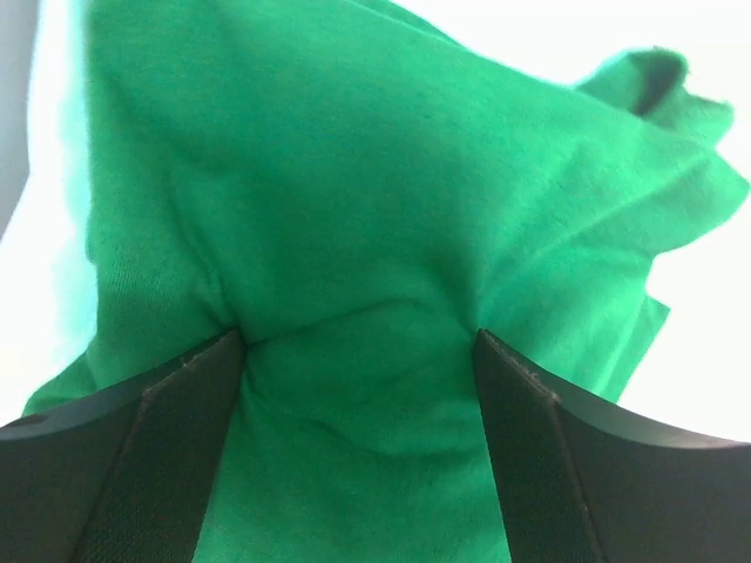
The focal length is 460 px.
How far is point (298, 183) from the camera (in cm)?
12.9
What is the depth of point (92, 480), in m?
0.07
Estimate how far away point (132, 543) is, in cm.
8.2
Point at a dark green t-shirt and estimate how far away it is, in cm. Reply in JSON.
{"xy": [387, 176], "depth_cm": 13.1}
